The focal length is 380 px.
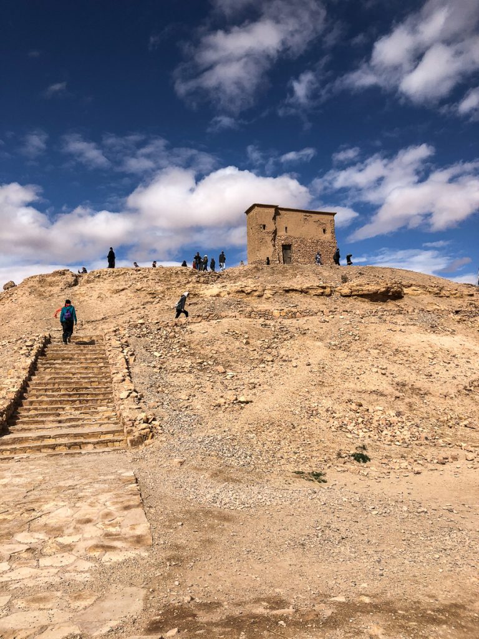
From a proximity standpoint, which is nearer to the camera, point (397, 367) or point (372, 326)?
point (397, 367)

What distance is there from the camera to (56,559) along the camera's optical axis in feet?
13.6

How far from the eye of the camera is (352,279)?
76.3ft

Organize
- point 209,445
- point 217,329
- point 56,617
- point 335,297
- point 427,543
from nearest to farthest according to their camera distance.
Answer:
point 56,617 < point 427,543 < point 209,445 < point 217,329 < point 335,297

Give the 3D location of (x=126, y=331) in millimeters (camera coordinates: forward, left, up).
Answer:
(16500, 4907, -527)

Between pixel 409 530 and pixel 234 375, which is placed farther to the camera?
pixel 234 375

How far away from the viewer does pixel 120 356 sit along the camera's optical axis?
13.9m

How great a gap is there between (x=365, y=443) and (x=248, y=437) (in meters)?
2.94

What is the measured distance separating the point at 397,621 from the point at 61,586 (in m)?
3.05

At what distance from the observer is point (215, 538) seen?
4.87 m

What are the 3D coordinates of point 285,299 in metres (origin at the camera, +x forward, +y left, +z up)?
(21.02, -2.57, 1.08)

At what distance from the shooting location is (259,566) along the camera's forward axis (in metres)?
4.23

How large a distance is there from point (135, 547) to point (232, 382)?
26.9 feet

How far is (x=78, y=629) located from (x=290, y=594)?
1.87 metres

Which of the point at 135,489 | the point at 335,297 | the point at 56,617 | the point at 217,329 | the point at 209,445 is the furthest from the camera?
the point at 335,297

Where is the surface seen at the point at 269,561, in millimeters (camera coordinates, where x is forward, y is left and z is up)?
(4367, -347, -2773)

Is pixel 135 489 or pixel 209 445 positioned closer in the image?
pixel 135 489

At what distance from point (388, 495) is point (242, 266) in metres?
21.4

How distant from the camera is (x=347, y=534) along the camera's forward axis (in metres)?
5.18

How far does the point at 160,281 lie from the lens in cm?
2423

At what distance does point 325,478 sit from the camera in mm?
7754

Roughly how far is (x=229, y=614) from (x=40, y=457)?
6381mm

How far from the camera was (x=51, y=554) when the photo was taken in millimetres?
4242
